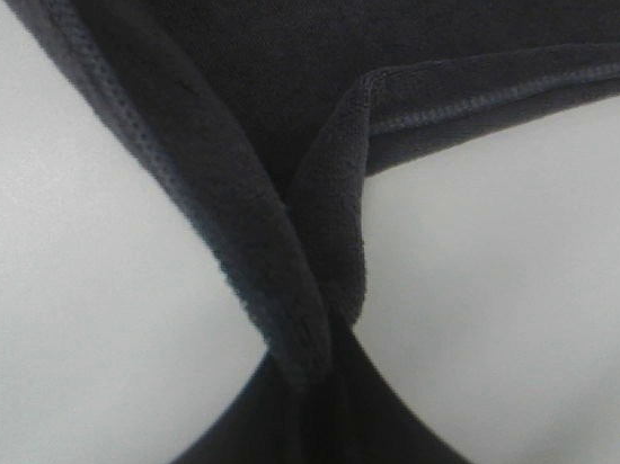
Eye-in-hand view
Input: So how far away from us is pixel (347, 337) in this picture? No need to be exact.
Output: About 11 centimeters.
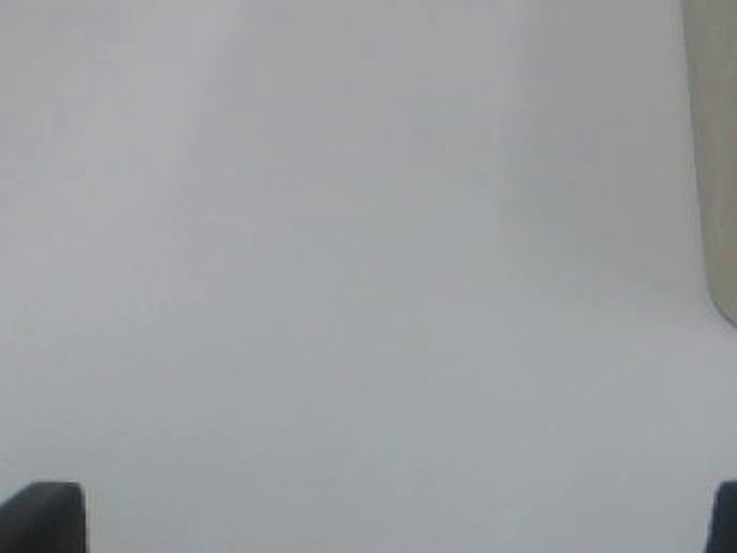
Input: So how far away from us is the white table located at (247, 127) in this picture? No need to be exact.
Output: About 54 centimeters.
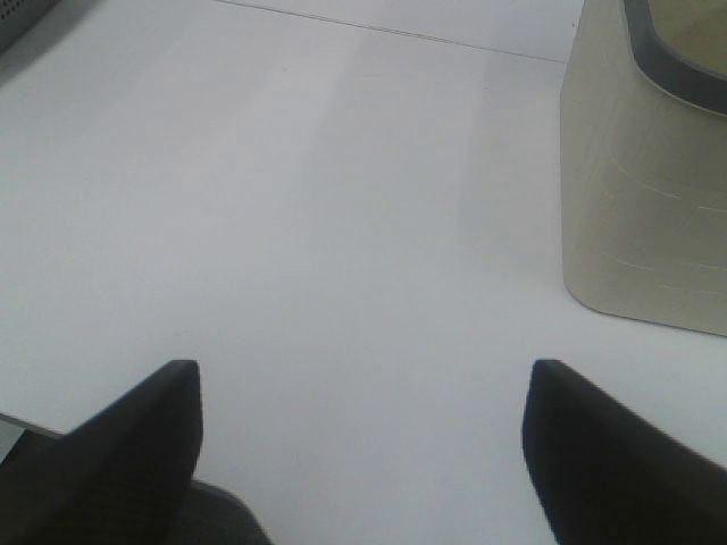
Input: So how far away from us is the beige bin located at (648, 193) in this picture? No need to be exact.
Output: About 34 centimeters.
